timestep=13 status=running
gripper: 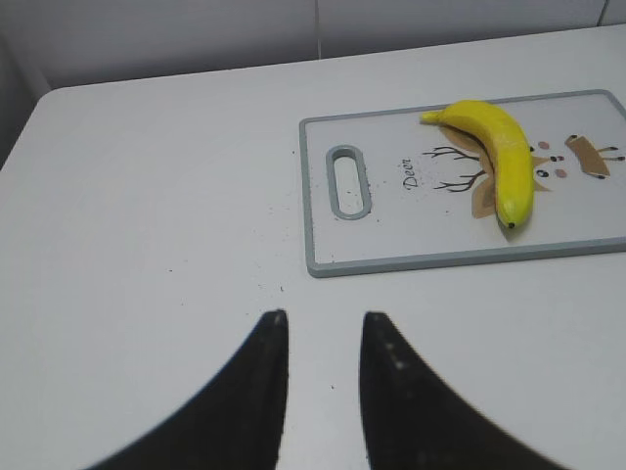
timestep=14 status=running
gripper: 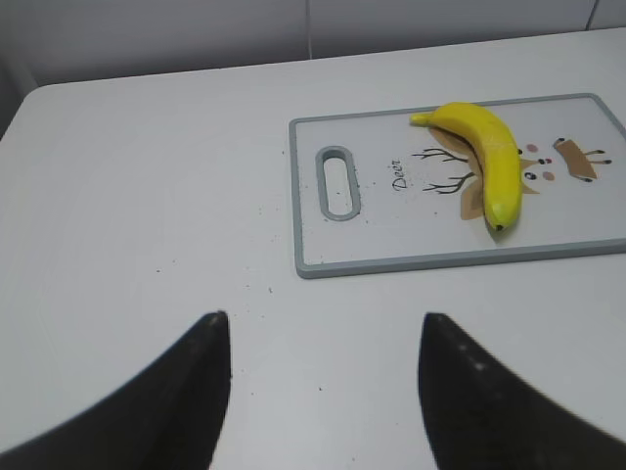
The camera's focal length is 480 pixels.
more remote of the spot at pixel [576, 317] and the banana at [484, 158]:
the banana at [484, 158]
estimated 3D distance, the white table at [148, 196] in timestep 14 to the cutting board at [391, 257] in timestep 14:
10.3in
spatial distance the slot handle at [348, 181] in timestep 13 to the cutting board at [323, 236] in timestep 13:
3.1in
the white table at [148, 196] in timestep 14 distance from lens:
19.9in
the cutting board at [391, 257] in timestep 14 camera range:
16.8in
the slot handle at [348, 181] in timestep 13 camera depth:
19.6in
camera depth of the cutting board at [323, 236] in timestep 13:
17.7in
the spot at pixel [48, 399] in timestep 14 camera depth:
14.3in
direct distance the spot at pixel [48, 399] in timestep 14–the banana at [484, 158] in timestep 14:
16.7in
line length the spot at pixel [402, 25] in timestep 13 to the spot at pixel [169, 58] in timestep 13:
13.3in
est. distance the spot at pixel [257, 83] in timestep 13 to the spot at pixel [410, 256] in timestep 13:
13.7in
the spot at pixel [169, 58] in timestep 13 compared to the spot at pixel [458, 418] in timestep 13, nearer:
the spot at pixel [458, 418] in timestep 13
